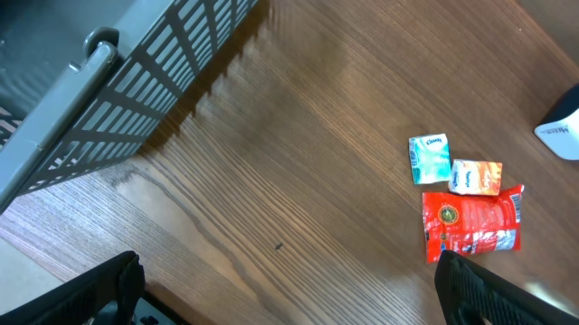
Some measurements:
Q1. gripper aperture needed for the teal pack at pixel column 429, row 145? Roughly is fine.
A1. 55 mm

Q2. Okay, the red bag at pixel column 471, row 222 versus the basket at pixel column 83, row 112: which one's closer to the camera?
A2. the basket

